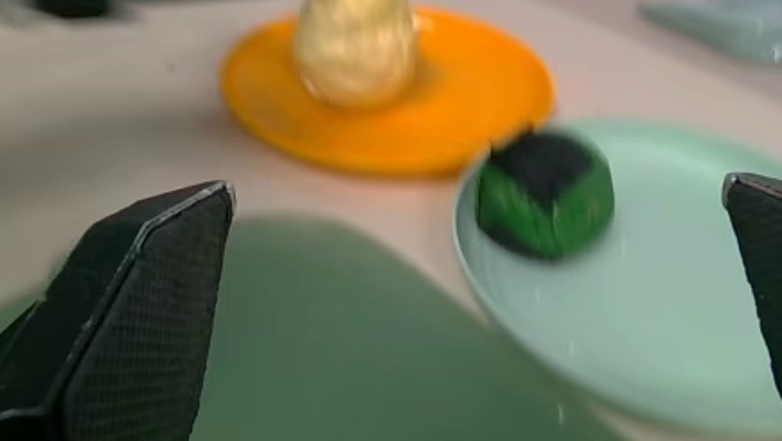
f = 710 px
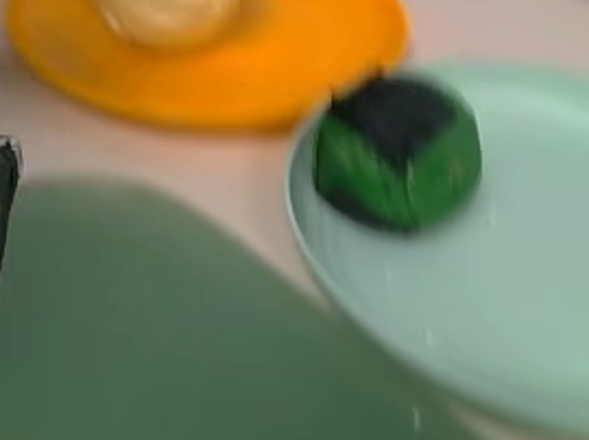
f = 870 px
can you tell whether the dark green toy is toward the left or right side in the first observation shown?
right
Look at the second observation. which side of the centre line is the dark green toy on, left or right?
right
